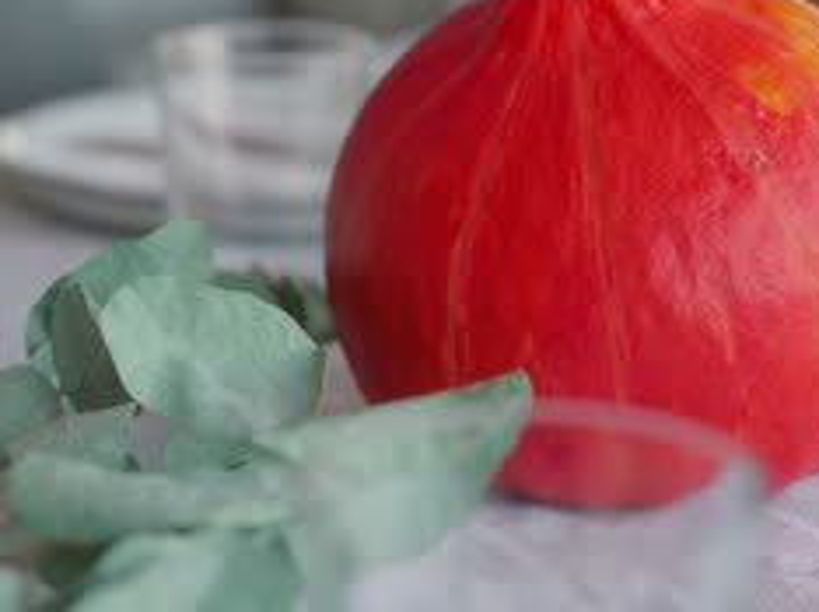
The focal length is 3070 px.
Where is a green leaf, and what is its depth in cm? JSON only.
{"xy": [134, 498], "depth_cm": 76.7}
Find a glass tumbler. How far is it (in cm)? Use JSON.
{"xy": [257, 120], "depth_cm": 112.6}
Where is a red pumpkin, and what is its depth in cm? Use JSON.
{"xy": [642, 208], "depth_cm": 82.5}
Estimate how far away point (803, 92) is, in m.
0.85
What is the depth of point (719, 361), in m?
0.83
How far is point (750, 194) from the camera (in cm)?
82.8
